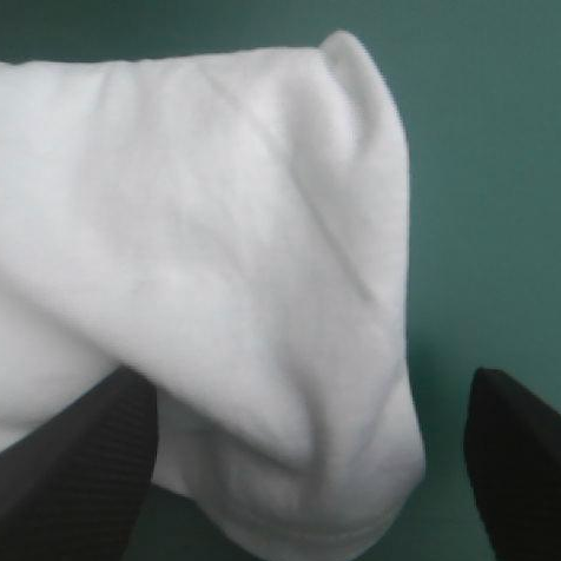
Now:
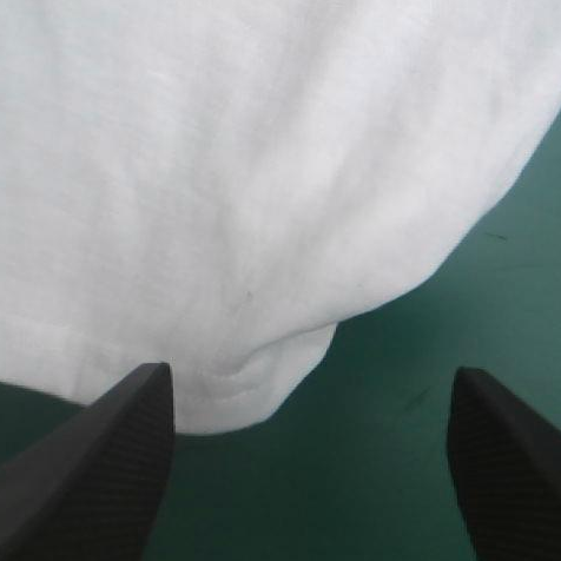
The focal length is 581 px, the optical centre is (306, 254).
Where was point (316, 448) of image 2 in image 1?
out of view
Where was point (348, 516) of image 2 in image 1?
out of view
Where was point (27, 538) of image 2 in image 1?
on the gripper
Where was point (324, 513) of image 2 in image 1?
out of view
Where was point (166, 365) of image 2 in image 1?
on the gripper
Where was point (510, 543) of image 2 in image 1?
on the gripper
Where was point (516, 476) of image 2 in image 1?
on the gripper
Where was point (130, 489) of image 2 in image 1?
on the gripper
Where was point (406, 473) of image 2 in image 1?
out of view
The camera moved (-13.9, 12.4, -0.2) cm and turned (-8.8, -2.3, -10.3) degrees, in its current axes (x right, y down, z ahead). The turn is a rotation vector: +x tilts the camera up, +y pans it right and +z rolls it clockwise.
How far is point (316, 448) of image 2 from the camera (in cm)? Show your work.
In image 1: out of view, so can't triangulate
Estimated depth ≈ 17.5 cm
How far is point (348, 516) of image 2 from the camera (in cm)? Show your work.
In image 1: out of view, so can't triangulate
Estimated depth ≈ 17.6 cm
